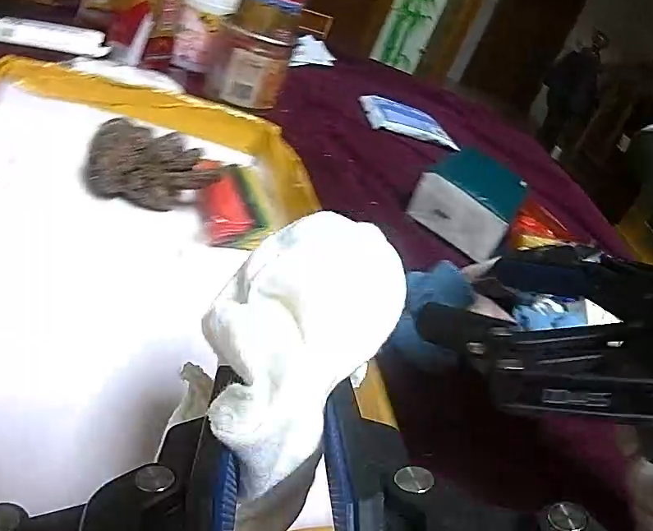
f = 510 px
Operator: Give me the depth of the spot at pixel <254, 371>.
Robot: The camera is 10.2 centimeters from the spot at pixel <254, 371>.
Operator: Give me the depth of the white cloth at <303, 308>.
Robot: The camera is 11.0 centimeters from the white cloth at <303, 308>.
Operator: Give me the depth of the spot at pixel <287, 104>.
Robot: The camera is 54.8 centimeters from the spot at pixel <287, 104>.
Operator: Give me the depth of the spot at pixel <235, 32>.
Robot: The camera is 44.4 centimeters from the spot at pixel <235, 32>.
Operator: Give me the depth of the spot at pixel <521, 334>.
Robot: The camera is 19.3 centimeters from the spot at pixel <521, 334>.
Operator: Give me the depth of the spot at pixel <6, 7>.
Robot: The camera is 102.6 centimeters from the spot at pixel <6, 7>.
